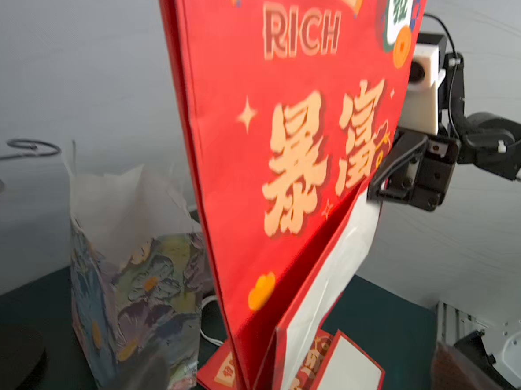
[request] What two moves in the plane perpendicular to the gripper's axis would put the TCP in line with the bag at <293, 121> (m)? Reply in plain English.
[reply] In the gripper's frame, pointing the fingers straight at the bag at <293, 121> calls for a shift of 0.002 metres left and 0.064 metres up.
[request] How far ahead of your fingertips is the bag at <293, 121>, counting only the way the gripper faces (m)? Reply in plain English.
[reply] The along-axis distance from the fingertips to the bag at <293, 121> works out to 0.035 metres.
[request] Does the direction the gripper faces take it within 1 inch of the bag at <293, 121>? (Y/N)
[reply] N.
